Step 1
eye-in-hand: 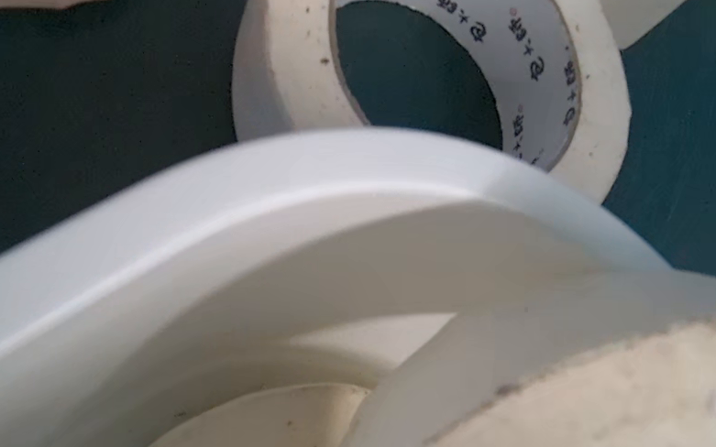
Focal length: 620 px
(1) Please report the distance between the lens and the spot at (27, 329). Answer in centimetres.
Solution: 6.8 centimetres
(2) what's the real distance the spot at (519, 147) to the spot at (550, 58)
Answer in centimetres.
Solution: 2.6 centimetres
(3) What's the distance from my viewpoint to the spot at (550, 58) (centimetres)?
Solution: 19.5 centimetres
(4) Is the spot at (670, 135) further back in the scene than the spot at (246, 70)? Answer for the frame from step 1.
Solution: yes
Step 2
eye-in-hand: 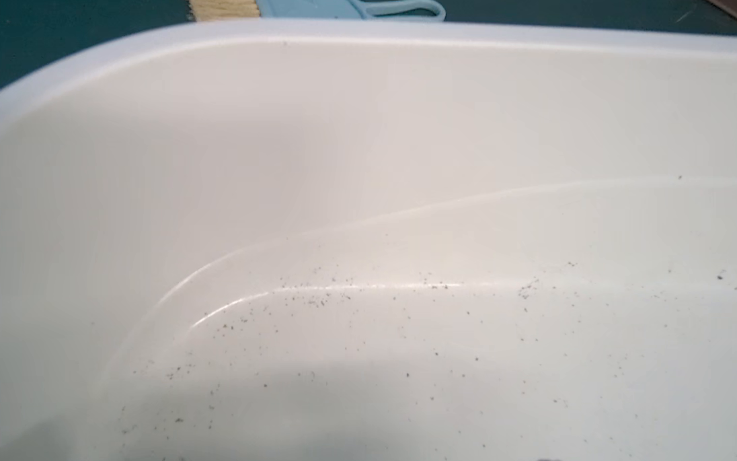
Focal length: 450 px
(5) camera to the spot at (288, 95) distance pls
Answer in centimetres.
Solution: 11.4 centimetres
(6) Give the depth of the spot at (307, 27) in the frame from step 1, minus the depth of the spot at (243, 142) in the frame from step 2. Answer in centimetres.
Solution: 3.3 centimetres
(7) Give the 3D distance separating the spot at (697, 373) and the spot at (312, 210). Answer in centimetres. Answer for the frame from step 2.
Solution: 14.9 centimetres
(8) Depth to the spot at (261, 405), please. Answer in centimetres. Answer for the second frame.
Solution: 14.1 centimetres
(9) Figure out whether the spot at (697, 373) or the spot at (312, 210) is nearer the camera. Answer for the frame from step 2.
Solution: the spot at (312, 210)
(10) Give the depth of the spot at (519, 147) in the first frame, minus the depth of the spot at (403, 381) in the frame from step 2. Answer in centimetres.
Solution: 4.8 centimetres
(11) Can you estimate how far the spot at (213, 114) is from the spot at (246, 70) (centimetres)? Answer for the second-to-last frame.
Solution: 1.9 centimetres
